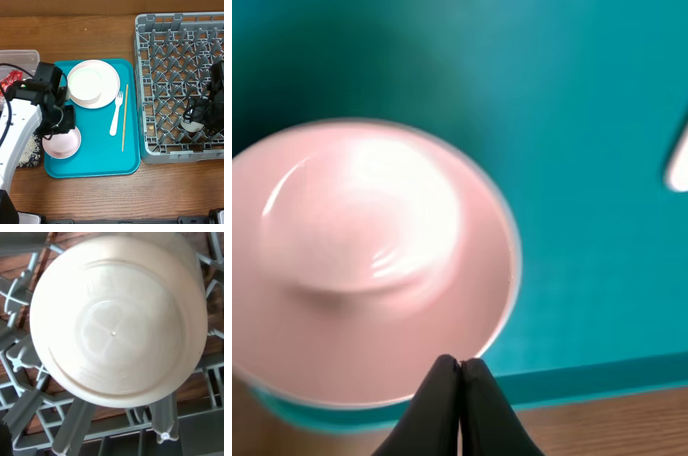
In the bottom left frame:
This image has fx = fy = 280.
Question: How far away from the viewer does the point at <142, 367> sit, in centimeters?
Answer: 8.4 centimeters.

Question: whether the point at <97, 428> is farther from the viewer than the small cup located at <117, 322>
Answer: Yes.

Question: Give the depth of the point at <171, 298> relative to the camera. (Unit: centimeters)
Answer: 7.8 centimeters.

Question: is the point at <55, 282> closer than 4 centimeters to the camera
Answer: No.

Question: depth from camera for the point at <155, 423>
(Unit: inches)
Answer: 5.0 inches.

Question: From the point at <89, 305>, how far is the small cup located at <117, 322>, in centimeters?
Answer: 1.0 centimeters.

